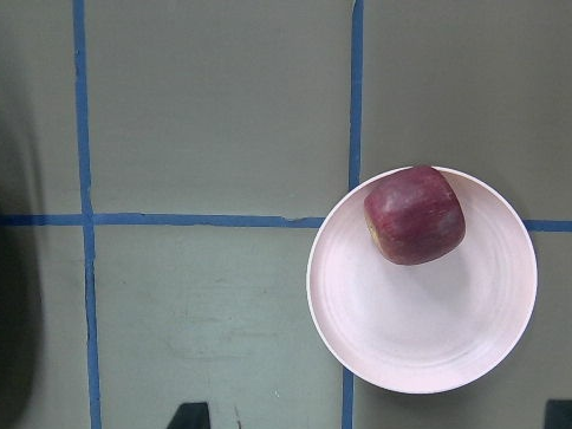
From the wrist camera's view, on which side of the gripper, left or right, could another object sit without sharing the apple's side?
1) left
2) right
1
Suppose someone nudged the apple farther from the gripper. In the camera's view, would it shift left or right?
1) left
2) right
2
